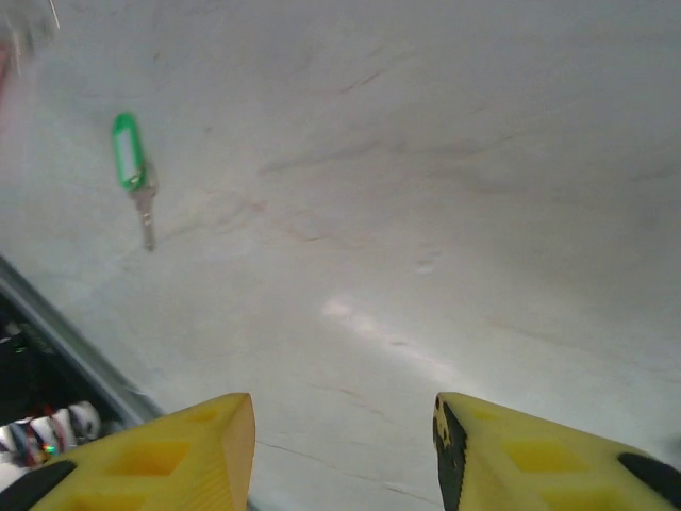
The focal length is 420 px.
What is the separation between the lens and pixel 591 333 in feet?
0.46

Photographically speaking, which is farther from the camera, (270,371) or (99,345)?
(99,345)

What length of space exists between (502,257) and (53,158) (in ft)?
1.03

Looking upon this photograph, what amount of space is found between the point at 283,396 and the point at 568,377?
0.426 ft

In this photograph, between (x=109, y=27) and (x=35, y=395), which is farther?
(x=35, y=395)

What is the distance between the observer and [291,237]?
0.20 metres

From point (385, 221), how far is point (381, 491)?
0.397 ft

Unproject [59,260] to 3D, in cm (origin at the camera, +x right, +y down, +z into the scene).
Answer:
(-20.8, 0.3, 31.2)

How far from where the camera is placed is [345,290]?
18.8 cm

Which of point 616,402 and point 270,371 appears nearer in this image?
point 616,402

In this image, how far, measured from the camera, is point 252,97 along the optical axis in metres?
0.20

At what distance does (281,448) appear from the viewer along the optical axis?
21.5 cm

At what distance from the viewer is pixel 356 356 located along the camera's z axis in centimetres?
18.8

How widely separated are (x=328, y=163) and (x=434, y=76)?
56 millimetres

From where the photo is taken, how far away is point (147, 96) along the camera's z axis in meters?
0.24

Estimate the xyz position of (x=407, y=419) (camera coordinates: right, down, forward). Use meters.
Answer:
(0.031, 0.070, 0.178)

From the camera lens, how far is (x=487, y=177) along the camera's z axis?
6.02 inches

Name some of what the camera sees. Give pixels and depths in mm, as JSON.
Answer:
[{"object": "bare pale tabletop", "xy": [479, 159], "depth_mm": 154}]
